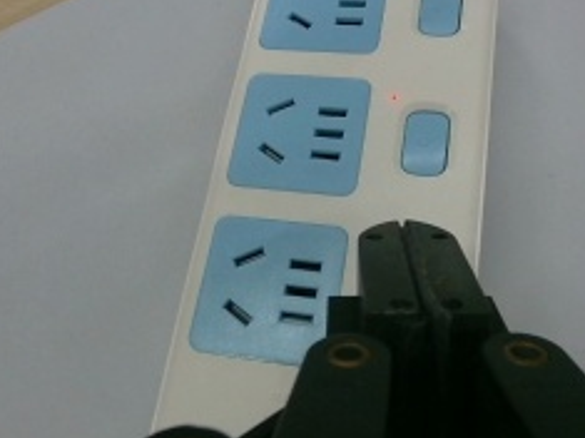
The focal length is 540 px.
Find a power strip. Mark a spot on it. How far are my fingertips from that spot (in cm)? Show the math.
Where the fingertips would meet: at (407, 260), depth ≈ 11.2 cm
Power strip: at (329, 165), depth ≈ 13.8 cm
Ahead = object depth - fingertip depth = 13.8 - 11.2 = 2.6 cm
Right of the fingertips ≈ -1.7 cm
Down from the fingertips ≈ -2.3 cm
Straight-line distance = √(ahead² + right² + down²) = √(2.6² + (-1.7)² + (-2.3)²) = 3.9 cm
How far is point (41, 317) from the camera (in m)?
0.165
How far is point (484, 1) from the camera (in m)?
0.150
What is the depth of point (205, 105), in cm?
18.4
